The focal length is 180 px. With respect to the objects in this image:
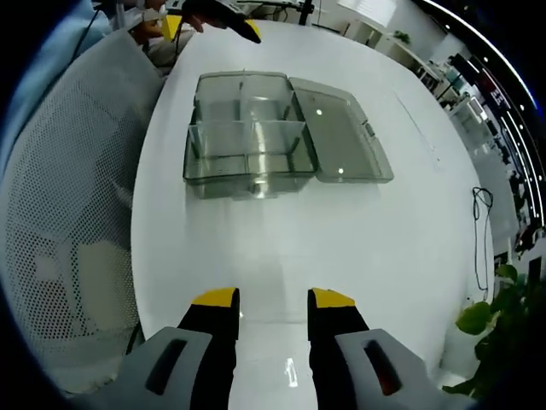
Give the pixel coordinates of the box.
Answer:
[248, 149]

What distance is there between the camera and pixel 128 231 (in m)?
0.16

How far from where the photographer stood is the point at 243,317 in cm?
15.8

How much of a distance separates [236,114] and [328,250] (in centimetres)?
21.6

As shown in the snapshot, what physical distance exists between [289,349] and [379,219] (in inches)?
7.95

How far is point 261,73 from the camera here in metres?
0.19

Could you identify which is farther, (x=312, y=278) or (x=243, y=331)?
(x=312, y=278)

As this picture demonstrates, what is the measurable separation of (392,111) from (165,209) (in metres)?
0.51

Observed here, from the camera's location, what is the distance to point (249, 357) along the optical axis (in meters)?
0.14

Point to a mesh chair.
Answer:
[77,172]

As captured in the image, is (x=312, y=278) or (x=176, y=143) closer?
(x=312, y=278)

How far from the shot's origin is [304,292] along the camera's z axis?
177 millimetres

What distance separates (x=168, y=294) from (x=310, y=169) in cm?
20.0

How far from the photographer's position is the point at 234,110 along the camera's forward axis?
0.736ft

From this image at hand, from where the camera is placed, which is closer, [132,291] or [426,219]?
[132,291]

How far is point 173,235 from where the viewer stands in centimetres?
17.1

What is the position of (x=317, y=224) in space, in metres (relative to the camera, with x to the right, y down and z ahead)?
(0.051, 0.017, 0.203)

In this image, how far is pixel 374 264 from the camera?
200mm

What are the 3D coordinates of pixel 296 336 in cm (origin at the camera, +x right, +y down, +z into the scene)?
(2.5, 13.9, 15.9)
